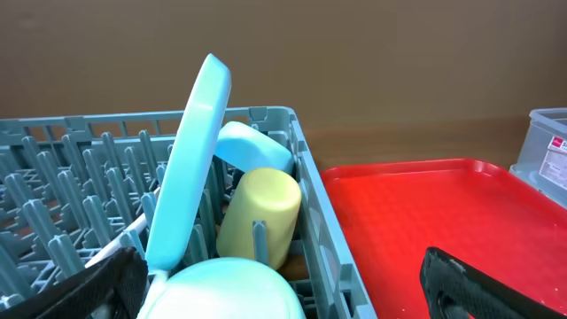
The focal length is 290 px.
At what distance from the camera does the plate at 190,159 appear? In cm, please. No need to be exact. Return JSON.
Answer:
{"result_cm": 18}
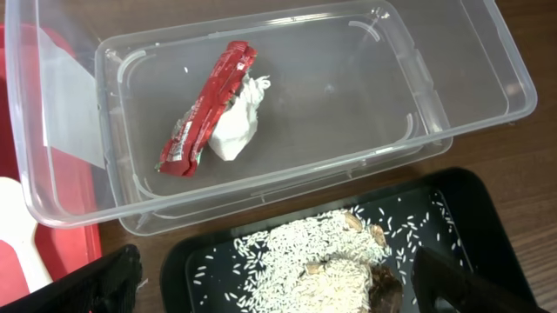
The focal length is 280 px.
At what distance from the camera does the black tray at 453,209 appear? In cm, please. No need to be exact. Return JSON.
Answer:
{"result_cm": 26}
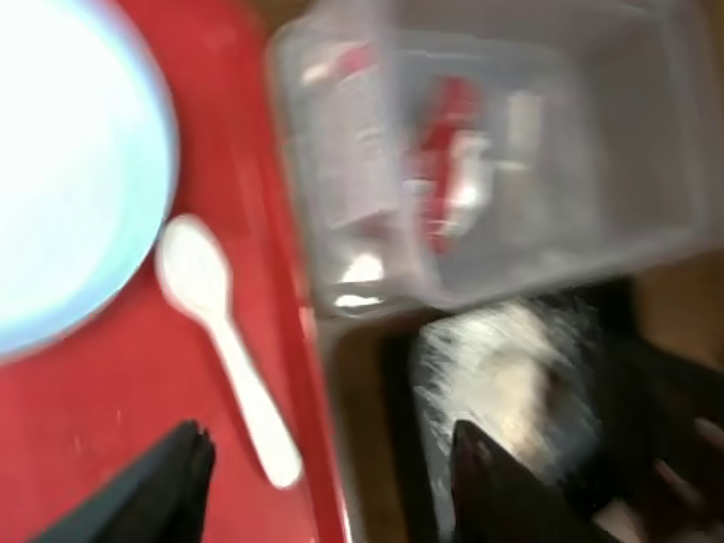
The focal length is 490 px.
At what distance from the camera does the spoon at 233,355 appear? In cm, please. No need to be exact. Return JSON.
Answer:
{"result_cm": 26}
